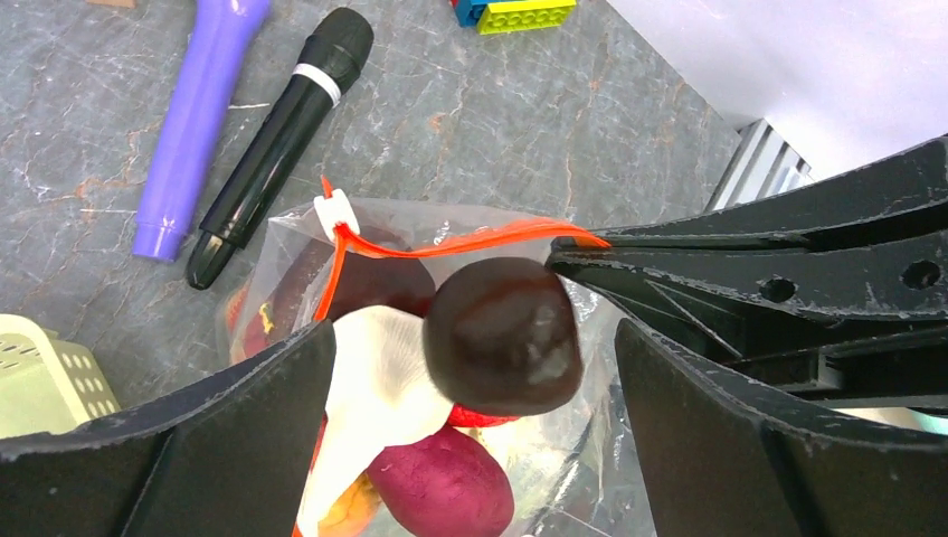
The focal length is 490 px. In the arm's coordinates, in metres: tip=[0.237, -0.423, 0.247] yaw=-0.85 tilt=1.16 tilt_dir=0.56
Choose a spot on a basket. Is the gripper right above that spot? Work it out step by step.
Basket: pixel (67, 388)
Going straight down, the gripper lands at: (453, 338)
Gap right in the image: about -0.154 m
Gap up in the image: about -0.016 m
Image right, in the arm's axes = (cos(yaw), sin(yaw)) = (cos(-0.85), sin(-0.85)) = (0.660, -0.751)
Image up, in the arm's axes = (-sin(yaw), cos(yaw)) = (0.751, 0.660)
Move = gap right * image right + gap up * image up = -0.154 * (0.660, -0.751) + (-0.016) * (0.751, 0.660) = (-0.114, 0.105) m
Target = tip + move = (0.237, -0.423) + (-0.114, 0.105) = (0.123, -0.318) m
Length of the move = sqrt((-0.114)^2 + 0.105^2) = 0.155 m
Lined up (within 0.02 m)? 0.155 >= 0.02, so no
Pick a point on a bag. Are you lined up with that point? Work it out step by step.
Bag: pixel (538, 444)
Going straight down, the gripper lands at: (453, 338)
Gap right in the image: about 0.138 m
Gap up in the image: about -0.061 m
Image right, in the arm's axes = (cos(yaw), sin(yaw)) = (cos(-0.85), sin(-0.85)) = (0.660, -0.751)
Image up, in the arm's axes = (-sin(yaw), cos(yaw)) = (0.751, 0.660)
Move = gap right * image right + gap up * image up = 0.138 * (0.660, -0.751) + (-0.061) * (0.751, 0.660) = (0.045, -0.144) m
Target = tip + move = (0.237, -0.423) + (0.045, -0.144) = (0.282, -0.567) m
Length of the move = sqrt(0.045^2 + (-0.144)^2) = 0.151 m
Lined up (within 0.02 m)? 0.151 >= 0.02, so no
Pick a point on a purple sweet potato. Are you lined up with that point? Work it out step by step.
Purple sweet potato: pixel (439, 478)
Going straight down, the gripper lands at: (453, 338)
Gap right in the image: about 0.011 m, after correcting for the viewing angle (in raw pixels, the point is left of the landing spot)
Gap up in the image: about -0.055 m
Image right, in the arm's axes = (cos(yaw), sin(yaw)) = (cos(-0.85), sin(-0.85)) = (0.660, -0.751)
Image up, in the arm's axes = (-sin(yaw), cos(yaw)) = (0.751, 0.660)
Move = gap right * image right + gap up * image up = 0.011 * (0.660, -0.751) + (-0.055) * (0.751, 0.660) = (-0.034, -0.045) m
Target = tip + move = (0.237, -0.423) + (-0.034, -0.045) = (0.203, -0.468) m
Length of the move = sqrt((-0.034)^2 + (-0.045)^2) = 0.056 m
Lined up (within 0.02 m)? 0.056 >= 0.02, so no
